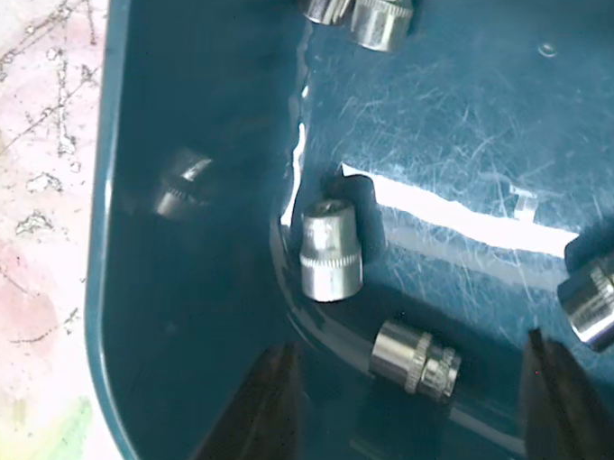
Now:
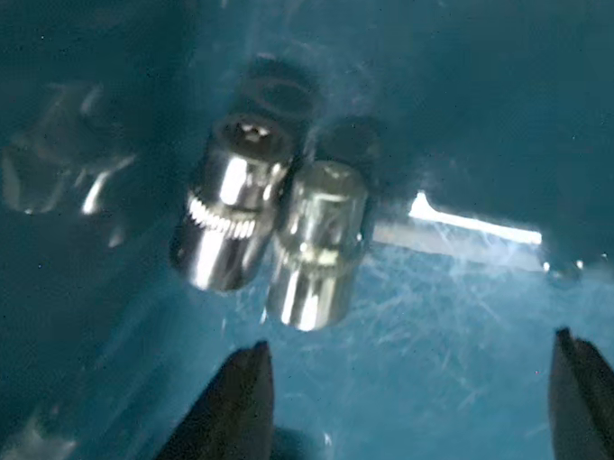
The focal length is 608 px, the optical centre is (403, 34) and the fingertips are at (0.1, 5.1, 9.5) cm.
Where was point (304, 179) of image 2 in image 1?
out of view
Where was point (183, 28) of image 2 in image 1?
out of view
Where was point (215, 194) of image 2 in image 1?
out of view
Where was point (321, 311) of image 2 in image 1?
[387, 38]
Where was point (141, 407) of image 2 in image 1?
[255, 135]
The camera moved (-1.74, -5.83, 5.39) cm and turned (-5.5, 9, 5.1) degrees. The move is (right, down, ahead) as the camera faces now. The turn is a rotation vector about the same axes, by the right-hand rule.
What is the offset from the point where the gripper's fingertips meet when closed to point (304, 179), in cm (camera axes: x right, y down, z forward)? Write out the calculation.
Same point in image 1: out of view, so can't triangulate
Depth by eye ≈ 10.8 cm
Right of the camera ≈ -1.8 cm
Down from the camera ≈ 2.4 cm
Offset = (right, down, depth) − fingertips = (-1.8, 2.4, 10.8) − (0.1, 5.1, 9.5) = (-1.9, -2.7, 1.3) cm
Between the fingers? no
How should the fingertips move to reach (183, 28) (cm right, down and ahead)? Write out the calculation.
Same point in image 1: out of view, so can't triangulate
Depth by eye ≈ 10.1 cm
Right of the camera = (x − centre x) × depth / focal length = (183 − 403) × 10.1 / 608 = -3.7 cm
Down from the camera = (y − centre y) × depth / focal length = (28 − 34) × 10.1 / 608 = -0.1 cm
Offset = (right, down, depth) − fingertips = (-3.7, -0.1, 10.1) − (0.1, 5.1, 9.5) = (-3.8, -5.2, 0.6) cm
Between the fingers? no
